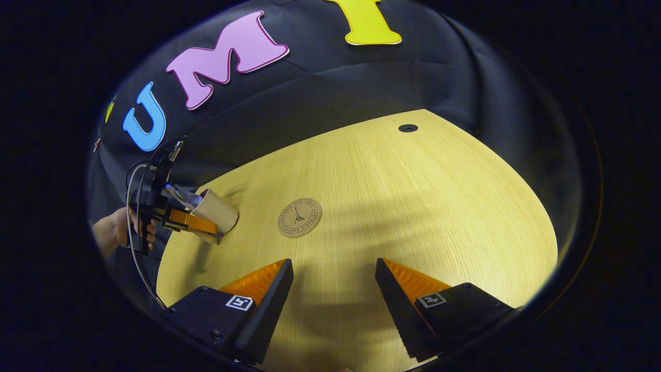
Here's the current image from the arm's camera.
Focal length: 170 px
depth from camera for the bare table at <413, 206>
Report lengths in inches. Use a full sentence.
The distance between the lens and the bare table at <413, 206> is 8.5 inches.
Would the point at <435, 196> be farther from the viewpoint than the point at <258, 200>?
No.
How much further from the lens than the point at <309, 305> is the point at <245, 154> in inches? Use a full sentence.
Along the depth axis, the point at <245, 154> lies beyond the point at <309, 305> by 15.5 inches.
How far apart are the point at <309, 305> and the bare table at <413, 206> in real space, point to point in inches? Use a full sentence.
The distance separating the point at <309, 305> and the bare table at <413, 206> is roughly 8.1 inches.
